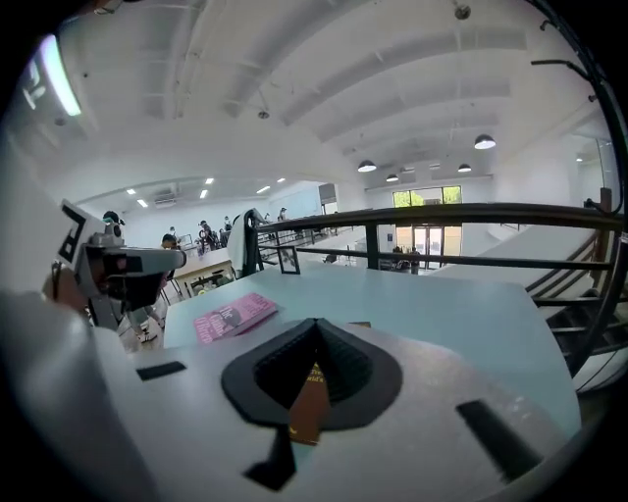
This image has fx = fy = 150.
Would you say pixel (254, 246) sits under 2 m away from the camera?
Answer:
Yep.
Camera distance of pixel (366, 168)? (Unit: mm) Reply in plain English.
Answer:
The range from the camera to pixel (366, 168) is 3772 mm.
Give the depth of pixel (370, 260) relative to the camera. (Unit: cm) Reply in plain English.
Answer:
Pixel (370, 260) is at a depth of 76.1 cm.
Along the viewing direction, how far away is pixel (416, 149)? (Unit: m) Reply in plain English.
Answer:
In camera coordinates, pixel (416, 149) has a depth of 4.172 m.
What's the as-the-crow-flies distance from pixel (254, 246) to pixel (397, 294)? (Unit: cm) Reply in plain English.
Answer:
The 3D distance between pixel (254, 246) and pixel (397, 294) comes to 94.5 cm.
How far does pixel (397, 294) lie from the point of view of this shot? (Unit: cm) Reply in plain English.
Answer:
The camera is separated from pixel (397, 294) by 43.6 cm.
